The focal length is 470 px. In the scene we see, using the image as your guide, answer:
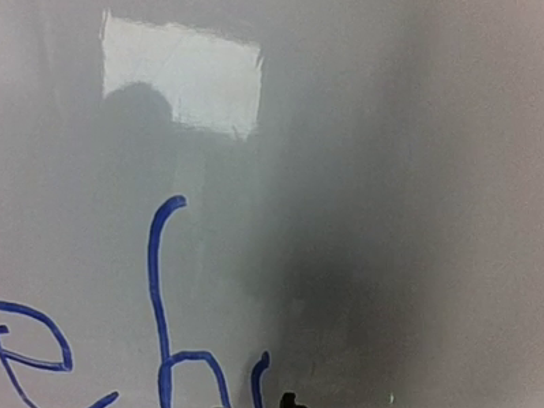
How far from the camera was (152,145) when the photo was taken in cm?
11.3

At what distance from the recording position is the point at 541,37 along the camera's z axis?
0.098 metres

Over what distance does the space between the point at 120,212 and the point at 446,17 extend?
9.5 cm

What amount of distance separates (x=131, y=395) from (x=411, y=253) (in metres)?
0.100

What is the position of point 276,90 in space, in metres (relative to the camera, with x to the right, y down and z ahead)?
(0.001, -0.026, 0.107)

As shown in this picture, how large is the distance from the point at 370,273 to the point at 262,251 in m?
0.029

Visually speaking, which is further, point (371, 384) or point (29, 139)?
point (371, 384)

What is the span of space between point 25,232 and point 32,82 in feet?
0.145

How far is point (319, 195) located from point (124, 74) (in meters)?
0.057

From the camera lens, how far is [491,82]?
0.103 m

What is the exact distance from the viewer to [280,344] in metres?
0.131

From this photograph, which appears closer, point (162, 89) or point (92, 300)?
point (162, 89)

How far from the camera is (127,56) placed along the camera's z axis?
10.6cm

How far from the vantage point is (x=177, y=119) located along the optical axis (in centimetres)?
11.1

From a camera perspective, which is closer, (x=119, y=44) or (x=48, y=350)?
(x=119, y=44)

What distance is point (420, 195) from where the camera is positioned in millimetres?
114

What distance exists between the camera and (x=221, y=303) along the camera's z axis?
0.419 feet

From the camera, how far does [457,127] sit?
0.107 meters

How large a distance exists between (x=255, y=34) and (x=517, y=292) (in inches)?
3.95

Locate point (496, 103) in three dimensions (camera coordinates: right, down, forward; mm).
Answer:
(55, -24, 104)

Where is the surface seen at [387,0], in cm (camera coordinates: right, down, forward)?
(2.7, -4.6, 9.8)
